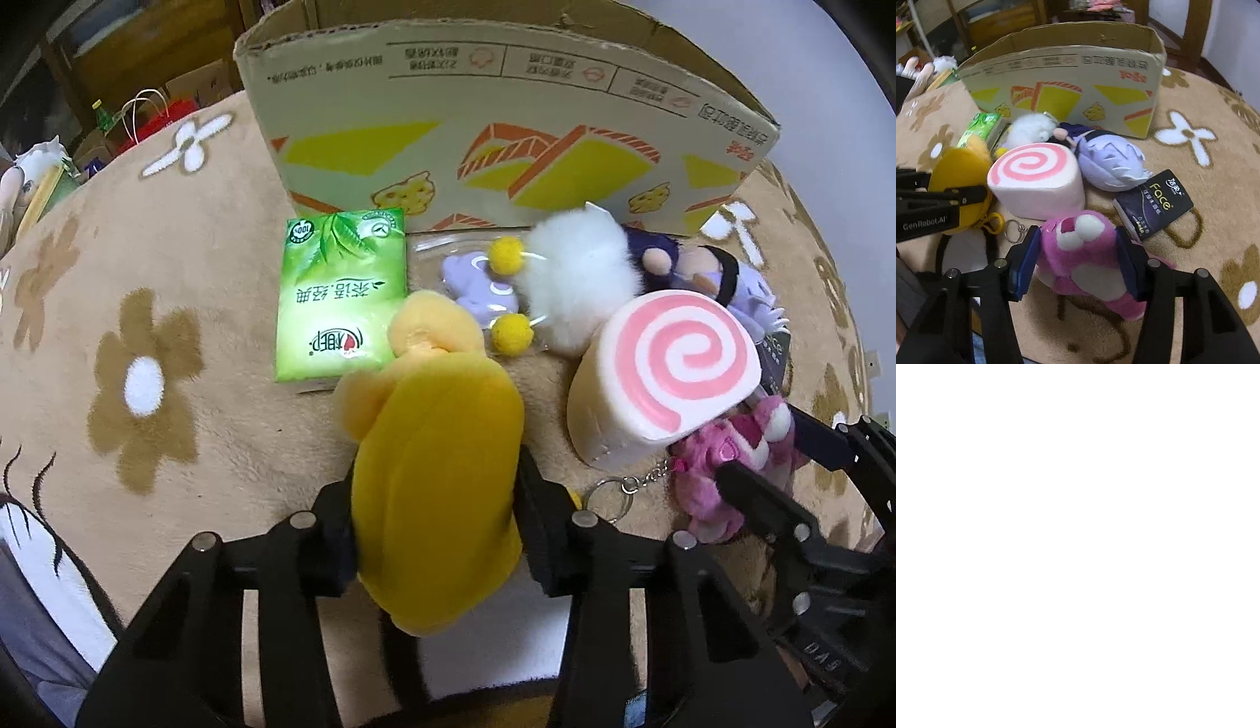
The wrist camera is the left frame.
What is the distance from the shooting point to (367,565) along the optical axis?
0.262ft

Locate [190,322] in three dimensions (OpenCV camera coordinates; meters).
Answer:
(-0.132, -0.023, 0.143)

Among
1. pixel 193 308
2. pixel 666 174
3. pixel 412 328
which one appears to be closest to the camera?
pixel 412 328

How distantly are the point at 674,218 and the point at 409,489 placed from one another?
0.20m

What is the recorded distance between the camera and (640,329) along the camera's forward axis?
10.1 cm

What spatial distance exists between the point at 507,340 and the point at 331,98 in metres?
0.11

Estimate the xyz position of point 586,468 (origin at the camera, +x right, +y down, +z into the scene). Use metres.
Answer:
(0.062, 0.044, 0.136)

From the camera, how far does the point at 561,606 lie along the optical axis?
0.12m

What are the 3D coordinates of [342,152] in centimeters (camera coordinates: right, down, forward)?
(-3.7, -7.8, 10.5)

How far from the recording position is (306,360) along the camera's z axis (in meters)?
0.12

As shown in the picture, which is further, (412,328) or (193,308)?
(193,308)

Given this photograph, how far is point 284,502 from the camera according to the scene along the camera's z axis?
4.94 inches

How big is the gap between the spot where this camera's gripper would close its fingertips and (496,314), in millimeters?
61

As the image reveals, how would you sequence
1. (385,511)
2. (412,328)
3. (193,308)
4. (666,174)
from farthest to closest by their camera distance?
(193,308), (666,174), (412,328), (385,511)

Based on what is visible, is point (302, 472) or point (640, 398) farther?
point (302, 472)

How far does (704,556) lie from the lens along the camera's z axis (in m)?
0.06

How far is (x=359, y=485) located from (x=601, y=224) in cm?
12.1

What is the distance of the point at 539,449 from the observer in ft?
0.45

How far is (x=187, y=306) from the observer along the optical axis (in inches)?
5.72

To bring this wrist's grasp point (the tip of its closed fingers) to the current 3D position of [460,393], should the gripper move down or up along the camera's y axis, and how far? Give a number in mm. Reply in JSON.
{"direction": "up", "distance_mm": 28}

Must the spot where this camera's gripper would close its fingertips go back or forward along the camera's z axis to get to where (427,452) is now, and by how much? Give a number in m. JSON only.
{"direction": "back", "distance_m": 0.050}

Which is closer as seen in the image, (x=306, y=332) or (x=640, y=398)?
(x=640, y=398)

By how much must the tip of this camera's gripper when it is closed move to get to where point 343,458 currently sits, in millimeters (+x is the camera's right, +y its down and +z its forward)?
(-40, 3, 3)

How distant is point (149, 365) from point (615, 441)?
220mm

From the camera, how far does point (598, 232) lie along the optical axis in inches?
4.45

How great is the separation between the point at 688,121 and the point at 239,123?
0.29 meters
